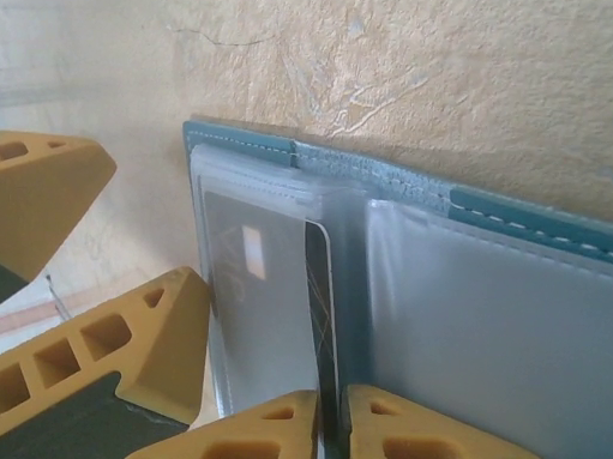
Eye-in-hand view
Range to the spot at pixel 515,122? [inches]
roughly 2.4in

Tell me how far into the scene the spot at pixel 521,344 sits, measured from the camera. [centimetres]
roughly 6.6cm

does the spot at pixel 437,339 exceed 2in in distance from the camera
yep

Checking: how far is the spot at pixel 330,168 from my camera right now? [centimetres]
roughly 9.4cm

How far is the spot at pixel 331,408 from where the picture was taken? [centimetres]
roughly 9.5cm

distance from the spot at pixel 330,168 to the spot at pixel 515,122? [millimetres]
roughly 40mm

